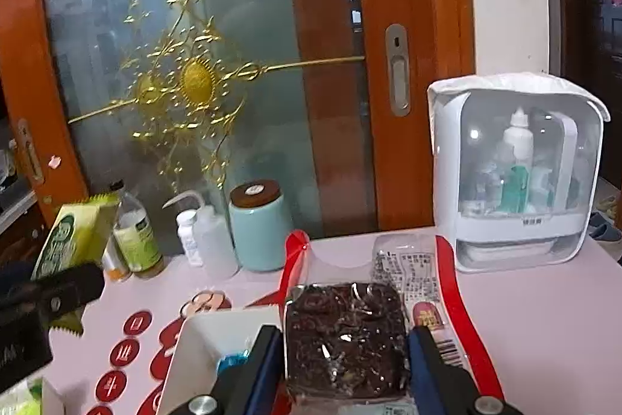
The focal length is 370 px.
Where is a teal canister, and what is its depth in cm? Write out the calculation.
Position in the image: (260, 222)
Edges: (253, 181), (270, 270)
Size in the image = √((270 − 253)² + (270 − 181)²) = 91 px
Real size ≈ 15.6 cm
Depth = focal length × real size / size in the image = 370 × 15.6 / 91 = 63.4 cm
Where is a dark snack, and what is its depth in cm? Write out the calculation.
Position in the image: (348, 330)
Edges: (285, 343), (405, 339)
Size in the image = √((405 − 285)² + (343 − 339)²) = 120 px
Real size ≈ 3.8 cm
Depth = focal length × real size / size in the image = 370 × 3.8 / 120 = 11.7 cm
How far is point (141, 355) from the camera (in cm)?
47.7
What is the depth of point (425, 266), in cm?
14.1
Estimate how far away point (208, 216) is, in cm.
58.2
